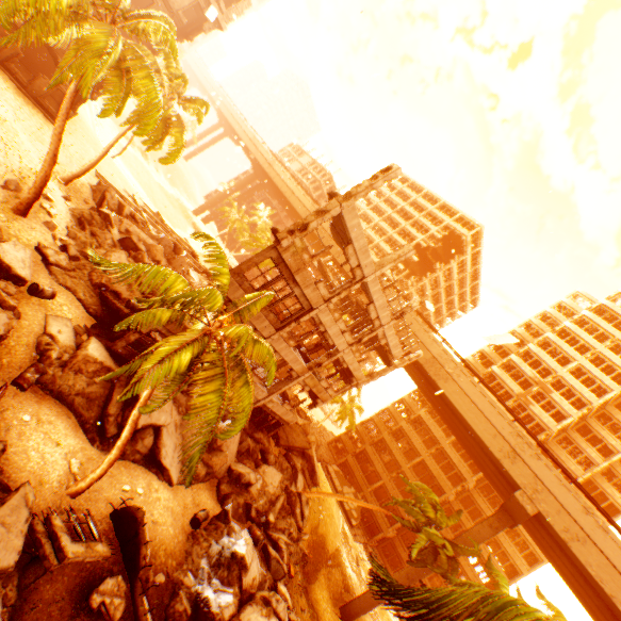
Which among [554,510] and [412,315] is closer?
[554,510]

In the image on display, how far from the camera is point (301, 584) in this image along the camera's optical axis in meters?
19.4

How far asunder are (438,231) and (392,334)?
46049 millimetres

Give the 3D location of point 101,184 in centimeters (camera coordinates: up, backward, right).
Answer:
(1035, -2747, -1716)

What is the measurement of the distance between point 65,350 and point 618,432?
5923cm

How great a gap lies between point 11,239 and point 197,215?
62.8 metres

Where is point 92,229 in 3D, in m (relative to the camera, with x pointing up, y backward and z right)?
(4.86, -20.01, -13.04)

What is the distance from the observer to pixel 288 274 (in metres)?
16.0

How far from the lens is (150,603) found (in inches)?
418

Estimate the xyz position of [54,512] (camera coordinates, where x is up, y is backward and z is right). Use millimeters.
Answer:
(-6025, -10198, -7651)

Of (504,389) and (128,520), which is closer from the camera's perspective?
(128,520)

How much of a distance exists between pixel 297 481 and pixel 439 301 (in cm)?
5515

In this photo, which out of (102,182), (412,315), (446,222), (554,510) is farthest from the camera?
(446,222)

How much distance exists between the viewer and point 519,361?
47.8m

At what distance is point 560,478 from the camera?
2573cm

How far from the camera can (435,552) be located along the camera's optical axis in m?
23.4

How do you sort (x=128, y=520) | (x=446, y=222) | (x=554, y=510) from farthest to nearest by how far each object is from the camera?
(x=446, y=222) → (x=554, y=510) → (x=128, y=520)

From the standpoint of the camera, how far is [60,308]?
1446cm

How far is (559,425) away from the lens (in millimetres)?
42296

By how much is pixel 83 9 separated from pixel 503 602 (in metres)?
22.7

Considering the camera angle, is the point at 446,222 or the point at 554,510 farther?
the point at 446,222

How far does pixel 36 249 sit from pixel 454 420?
36.1 metres

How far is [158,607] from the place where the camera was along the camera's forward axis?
1160cm
